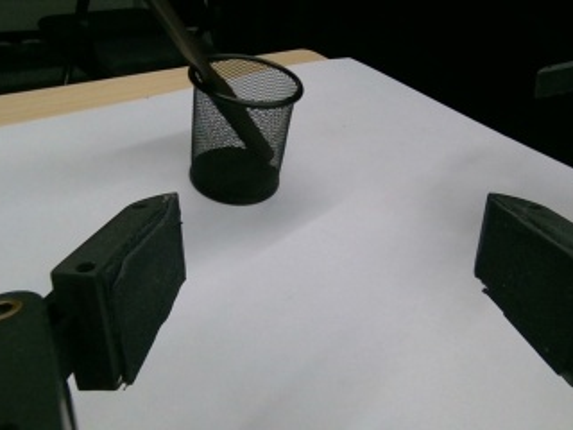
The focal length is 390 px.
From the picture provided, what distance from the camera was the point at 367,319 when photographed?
0.275 metres

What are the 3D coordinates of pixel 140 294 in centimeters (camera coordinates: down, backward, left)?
(1.6, -8.1, 3.0)

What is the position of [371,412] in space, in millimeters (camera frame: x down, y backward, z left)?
(117, -226, -50)

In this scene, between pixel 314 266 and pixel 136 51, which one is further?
pixel 136 51

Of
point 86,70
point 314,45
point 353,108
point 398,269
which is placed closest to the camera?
point 398,269

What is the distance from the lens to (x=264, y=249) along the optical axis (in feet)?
1.012

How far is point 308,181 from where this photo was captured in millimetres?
387

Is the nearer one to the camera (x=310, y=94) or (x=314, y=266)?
(x=314, y=266)

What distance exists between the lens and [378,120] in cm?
51.9

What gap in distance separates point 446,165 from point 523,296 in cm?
40.8

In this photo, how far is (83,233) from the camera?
0.951ft

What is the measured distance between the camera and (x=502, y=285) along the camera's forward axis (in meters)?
0.092

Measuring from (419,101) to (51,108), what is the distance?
1.629 ft

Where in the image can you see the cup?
[244, 135]

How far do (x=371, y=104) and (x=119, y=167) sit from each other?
1.171 feet

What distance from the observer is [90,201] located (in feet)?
1.035

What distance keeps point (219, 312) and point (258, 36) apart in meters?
1.434

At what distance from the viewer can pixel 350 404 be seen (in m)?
0.227
